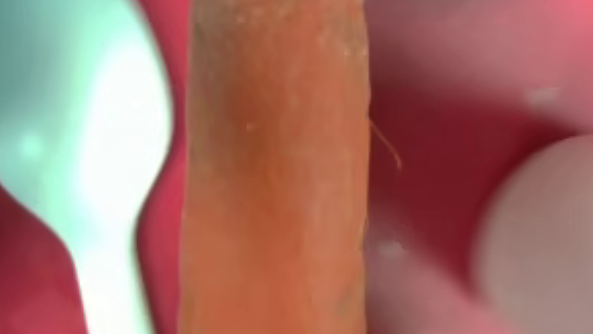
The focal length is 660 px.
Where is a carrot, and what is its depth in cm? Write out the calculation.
Position in the image: (272, 263)
Opposite edges: (185, 219), (364, 220)
Span in the image = √((364 − 185)² + (220 − 219)²) = 179 px
Actual span ≈ 2.1 cm
Depth = focal length × actual span / span in the image = 660 × 2.1 / 179 = 7.7 cm
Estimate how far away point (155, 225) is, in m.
0.14
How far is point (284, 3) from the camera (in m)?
0.07
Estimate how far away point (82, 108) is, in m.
0.12
